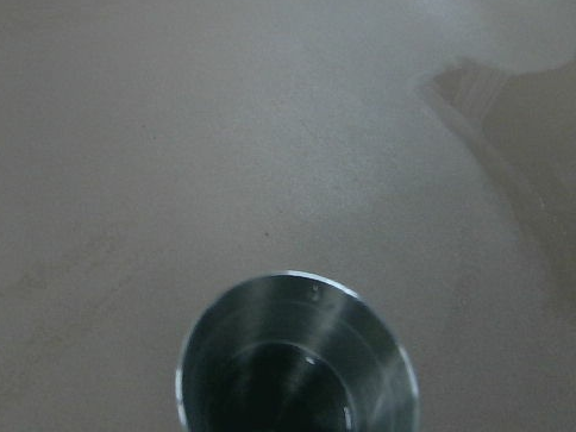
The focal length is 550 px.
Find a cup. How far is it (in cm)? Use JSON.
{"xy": [287, 354], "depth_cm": 13.3}
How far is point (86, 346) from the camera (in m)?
0.22
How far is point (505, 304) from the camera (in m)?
0.25
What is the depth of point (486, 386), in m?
0.23
